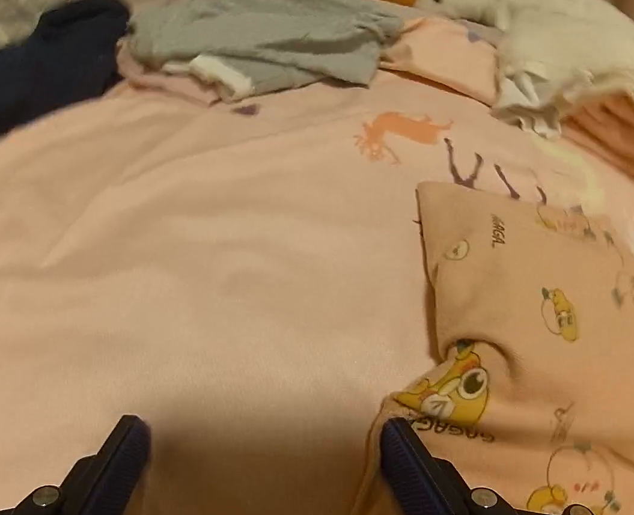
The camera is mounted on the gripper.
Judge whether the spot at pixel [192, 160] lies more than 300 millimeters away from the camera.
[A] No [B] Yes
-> [A] No
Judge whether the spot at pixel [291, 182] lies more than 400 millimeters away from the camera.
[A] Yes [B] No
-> [B] No
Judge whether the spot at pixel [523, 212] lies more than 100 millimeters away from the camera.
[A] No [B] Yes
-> [B] Yes
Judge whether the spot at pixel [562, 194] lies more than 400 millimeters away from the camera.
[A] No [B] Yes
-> [A] No
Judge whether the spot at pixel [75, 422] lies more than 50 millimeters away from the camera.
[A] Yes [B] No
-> [A] Yes
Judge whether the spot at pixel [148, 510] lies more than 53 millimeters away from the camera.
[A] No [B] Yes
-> [B] Yes
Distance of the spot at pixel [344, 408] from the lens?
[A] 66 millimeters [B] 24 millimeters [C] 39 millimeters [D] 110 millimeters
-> [D] 110 millimeters
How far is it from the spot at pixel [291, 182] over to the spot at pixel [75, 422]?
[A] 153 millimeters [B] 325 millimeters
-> [A] 153 millimeters
